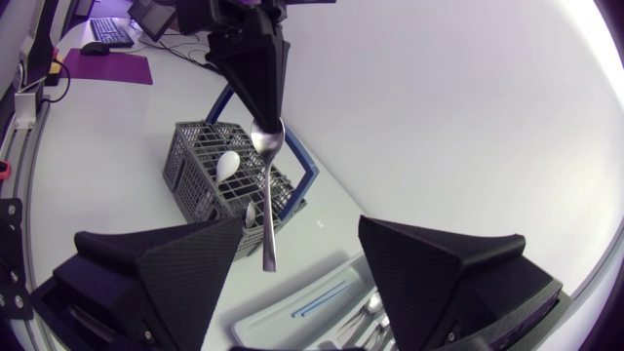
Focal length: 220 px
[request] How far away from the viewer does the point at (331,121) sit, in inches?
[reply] 33.0 in
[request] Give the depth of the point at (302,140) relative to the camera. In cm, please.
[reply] 91.9 cm
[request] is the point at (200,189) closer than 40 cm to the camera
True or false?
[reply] true
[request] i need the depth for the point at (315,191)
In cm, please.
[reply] 67.3 cm
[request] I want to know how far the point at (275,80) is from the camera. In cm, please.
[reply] 15.0 cm
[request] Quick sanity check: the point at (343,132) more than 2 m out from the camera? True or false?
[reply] false
